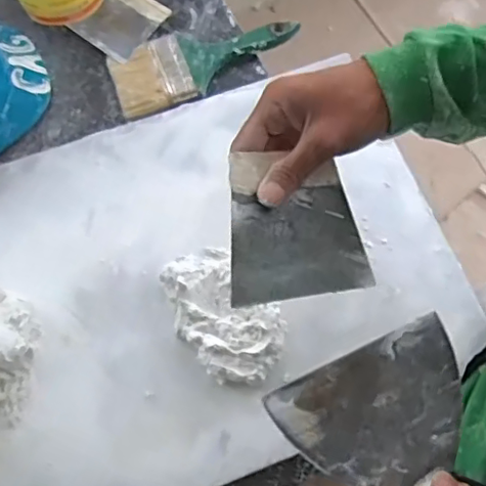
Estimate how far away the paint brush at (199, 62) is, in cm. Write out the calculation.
Opposite edges: (114, 87), (299, 26)
Actual size across the view ≈ 24.4 cm
Size in the image = √((299 − 114)² + (87 − 26)²) = 195 px
Focal length ≈ 590 px
Distance from the camera = focal length × actual size / size in the image = 590 × 24.4 / 195 = 73.8 cm
